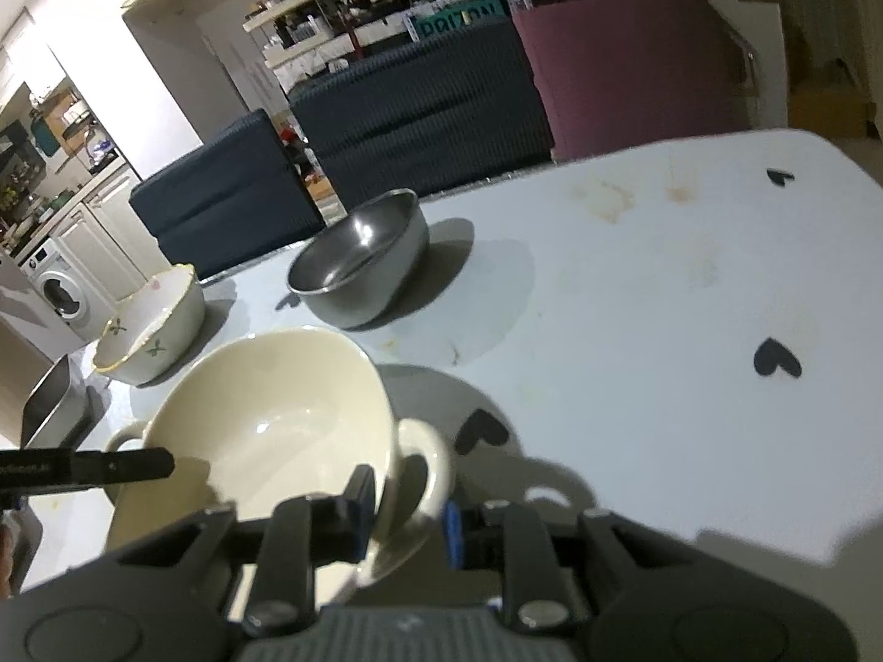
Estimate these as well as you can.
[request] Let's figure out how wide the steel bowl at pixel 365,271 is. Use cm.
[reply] about 10.0 cm
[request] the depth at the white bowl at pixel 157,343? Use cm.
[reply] about 36.6 cm
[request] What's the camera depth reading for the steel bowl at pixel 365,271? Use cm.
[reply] about 27.3 cm
